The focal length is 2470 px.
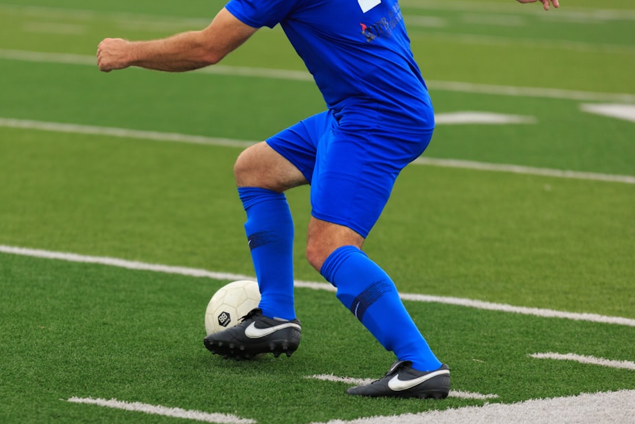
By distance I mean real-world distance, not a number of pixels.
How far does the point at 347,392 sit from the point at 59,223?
6839 mm

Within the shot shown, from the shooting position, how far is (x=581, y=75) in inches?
1266

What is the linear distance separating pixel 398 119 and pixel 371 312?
805 millimetres

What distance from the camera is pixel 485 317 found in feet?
39.2

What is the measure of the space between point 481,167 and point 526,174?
2.27 feet

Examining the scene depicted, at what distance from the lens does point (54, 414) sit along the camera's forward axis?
8493 mm

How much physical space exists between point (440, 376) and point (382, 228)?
714cm

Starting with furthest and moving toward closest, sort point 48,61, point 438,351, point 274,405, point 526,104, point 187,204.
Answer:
point 48,61 → point 526,104 → point 187,204 → point 438,351 → point 274,405

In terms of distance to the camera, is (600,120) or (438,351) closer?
(438,351)

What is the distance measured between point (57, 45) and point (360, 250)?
26.8 metres

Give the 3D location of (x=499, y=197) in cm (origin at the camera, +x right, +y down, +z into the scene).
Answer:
(133, -11, 1808)

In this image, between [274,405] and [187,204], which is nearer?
[274,405]

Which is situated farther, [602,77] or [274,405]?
[602,77]

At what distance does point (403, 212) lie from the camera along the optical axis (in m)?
17.2

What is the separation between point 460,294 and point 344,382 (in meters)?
3.42

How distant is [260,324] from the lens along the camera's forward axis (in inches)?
403

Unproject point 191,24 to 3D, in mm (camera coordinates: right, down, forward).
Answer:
(-2200, -3267, 43072)

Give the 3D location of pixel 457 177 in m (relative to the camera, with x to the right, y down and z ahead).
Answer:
(1.11, -0.27, 19.53)

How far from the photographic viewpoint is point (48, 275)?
1312 cm

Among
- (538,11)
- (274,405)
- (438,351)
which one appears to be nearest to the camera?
(274,405)

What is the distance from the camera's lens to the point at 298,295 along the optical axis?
42.0ft

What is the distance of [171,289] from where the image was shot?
12805 mm

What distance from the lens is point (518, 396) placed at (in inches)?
364
